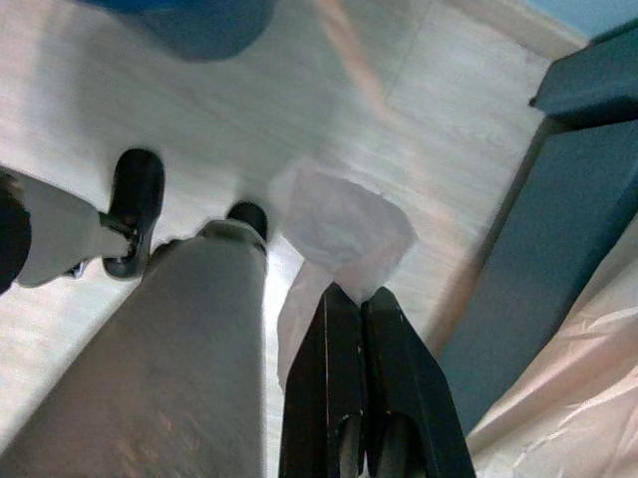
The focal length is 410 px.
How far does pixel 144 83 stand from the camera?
551 millimetres

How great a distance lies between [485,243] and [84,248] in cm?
55.0

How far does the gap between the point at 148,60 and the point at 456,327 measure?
0.60 m

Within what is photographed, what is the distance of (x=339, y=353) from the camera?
73mm

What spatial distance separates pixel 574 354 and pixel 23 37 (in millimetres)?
735

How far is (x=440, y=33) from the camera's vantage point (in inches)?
23.72

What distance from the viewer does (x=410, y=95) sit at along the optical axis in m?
0.60

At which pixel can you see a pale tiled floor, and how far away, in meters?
(199, 111), 0.564 meters

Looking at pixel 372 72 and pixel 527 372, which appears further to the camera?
pixel 372 72

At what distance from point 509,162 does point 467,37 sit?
203 millimetres

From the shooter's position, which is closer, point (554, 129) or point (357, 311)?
point (357, 311)

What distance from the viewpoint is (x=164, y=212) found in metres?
0.57

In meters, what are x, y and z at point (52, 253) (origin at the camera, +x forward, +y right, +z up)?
(0.333, -0.222, -0.017)

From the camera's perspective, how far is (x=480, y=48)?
24.09 inches

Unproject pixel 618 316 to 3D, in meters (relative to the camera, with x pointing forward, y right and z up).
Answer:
(0.333, 0.248, -0.069)

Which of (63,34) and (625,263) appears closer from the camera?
(625,263)

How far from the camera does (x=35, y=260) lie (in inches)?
12.20

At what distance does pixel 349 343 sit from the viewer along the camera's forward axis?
0.07 m
